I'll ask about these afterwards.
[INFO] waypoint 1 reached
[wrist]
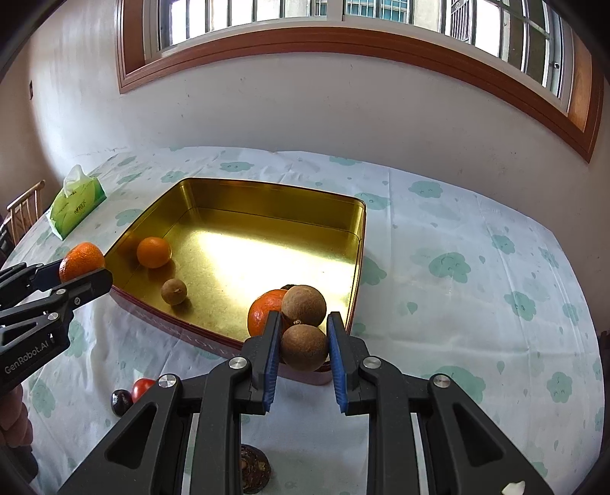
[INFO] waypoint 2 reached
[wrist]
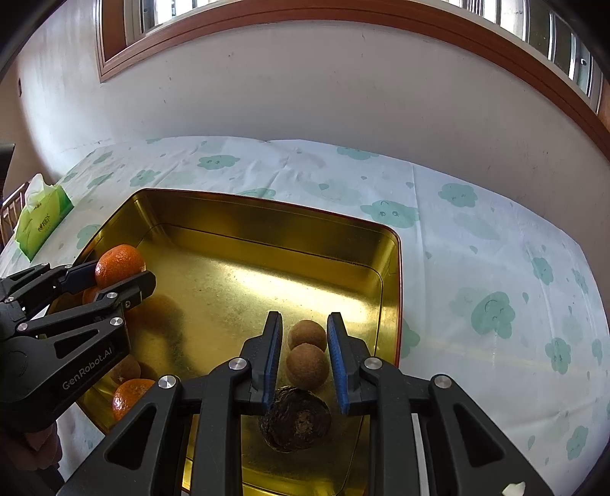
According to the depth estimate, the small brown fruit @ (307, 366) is 11 cm from the camera.
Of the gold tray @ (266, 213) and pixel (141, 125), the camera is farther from pixel (141, 125).
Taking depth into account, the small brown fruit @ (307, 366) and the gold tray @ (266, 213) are 11 cm apart.
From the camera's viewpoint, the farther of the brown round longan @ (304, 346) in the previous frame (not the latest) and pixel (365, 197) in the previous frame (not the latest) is pixel (365, 197) in the previous frame (not the latest).
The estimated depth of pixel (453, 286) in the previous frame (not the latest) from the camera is 22 cm.
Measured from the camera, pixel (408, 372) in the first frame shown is 16 cm away.
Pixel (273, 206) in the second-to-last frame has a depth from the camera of 27 cm.
